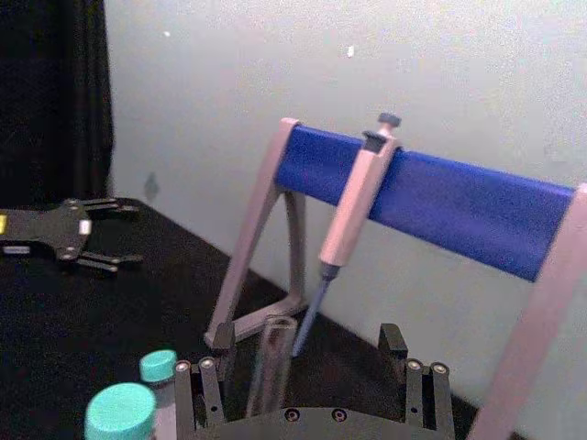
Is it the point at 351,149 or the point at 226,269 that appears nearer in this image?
the point at 351,149

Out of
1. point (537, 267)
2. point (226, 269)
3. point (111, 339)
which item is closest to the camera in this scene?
point (537, 267)

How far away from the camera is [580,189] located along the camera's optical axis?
0.756ft

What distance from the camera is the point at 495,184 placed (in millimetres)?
263

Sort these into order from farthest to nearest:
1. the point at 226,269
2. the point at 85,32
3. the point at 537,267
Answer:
1. the point at 85,32
2. the point at 226,269
3. the point at 537,267

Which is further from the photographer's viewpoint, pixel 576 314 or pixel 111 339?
pixel 111 339

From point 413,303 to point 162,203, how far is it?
594 mm

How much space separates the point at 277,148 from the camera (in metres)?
0.39

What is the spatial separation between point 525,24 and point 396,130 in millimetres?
152

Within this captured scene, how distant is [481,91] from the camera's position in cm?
36.0

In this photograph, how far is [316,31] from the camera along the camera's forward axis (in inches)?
18.75

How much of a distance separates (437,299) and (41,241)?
1.390 ft

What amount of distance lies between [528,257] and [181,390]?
0.776 ft

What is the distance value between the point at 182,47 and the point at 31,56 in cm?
38.5

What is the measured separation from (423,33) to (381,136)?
0.18 metres

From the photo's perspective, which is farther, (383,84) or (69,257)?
(383,84)

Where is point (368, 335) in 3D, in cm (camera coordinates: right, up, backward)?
(10.5, -15.9, -49.5)

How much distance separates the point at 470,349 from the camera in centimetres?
40.6

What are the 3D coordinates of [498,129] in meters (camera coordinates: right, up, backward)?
(0.205, 0.090, -0.355)

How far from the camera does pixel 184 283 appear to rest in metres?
0.56

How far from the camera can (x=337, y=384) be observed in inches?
15.97

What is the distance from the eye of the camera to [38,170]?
86.9 cm

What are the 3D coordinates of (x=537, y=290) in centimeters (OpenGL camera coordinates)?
(16.1, -4.6, -23.5)
